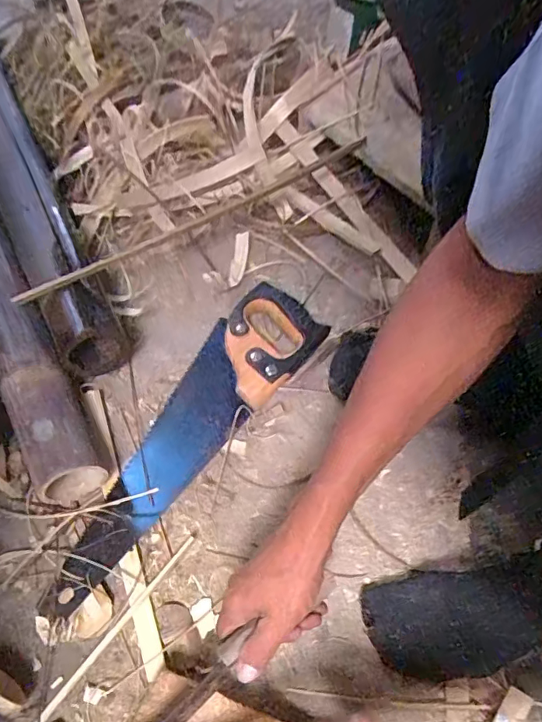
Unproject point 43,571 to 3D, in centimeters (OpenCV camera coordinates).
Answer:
(-24.1, 22.3, 47.7)

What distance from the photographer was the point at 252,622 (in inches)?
15.37

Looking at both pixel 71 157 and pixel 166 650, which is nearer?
pixel 166 650

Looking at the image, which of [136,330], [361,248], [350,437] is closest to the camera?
[350,437]

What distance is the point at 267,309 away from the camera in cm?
66.9

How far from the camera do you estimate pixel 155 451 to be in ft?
1.83

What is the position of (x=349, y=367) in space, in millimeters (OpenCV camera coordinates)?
(87, 25, 633)

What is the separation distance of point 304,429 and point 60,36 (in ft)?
2.02

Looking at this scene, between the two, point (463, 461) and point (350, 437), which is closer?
point (350, 437)

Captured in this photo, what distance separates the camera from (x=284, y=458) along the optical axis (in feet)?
1.91

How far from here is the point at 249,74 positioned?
849 millimetres

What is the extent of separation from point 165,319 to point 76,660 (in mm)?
422

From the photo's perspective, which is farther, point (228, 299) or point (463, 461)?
point (228, 299)

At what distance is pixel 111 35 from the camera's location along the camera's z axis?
2.785 feet

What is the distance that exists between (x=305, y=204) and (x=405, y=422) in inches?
17.59

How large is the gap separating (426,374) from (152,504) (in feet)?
1.02

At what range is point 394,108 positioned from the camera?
745 mm

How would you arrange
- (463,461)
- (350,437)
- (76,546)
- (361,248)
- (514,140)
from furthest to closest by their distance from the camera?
(361,248) → (463,461) → (76,546) → (350,437) → (514,140)

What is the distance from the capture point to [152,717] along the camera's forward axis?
374 millimetres

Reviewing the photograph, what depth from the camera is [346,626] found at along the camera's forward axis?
0.47 m

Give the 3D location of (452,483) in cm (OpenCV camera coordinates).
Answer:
(19.7, 14.7, 57.1)

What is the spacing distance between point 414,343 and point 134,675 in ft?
1.30

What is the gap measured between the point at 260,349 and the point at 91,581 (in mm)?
328
